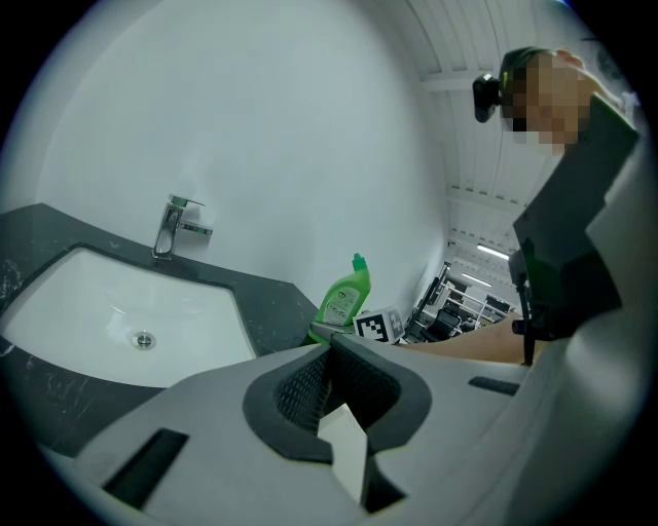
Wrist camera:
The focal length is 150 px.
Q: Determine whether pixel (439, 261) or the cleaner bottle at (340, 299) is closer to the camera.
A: the cleaner bottle at (340, 299)
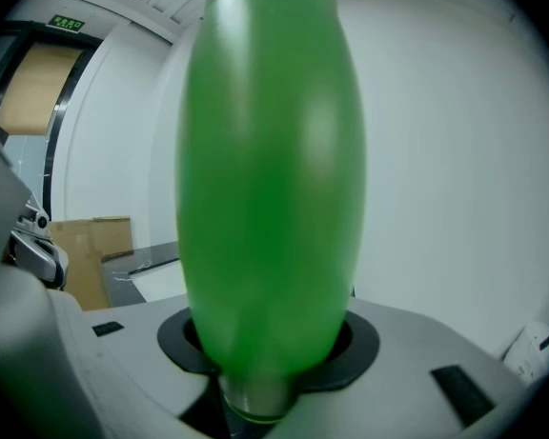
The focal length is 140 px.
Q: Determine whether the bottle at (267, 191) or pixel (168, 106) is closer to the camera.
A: the bottle at (267, 191)
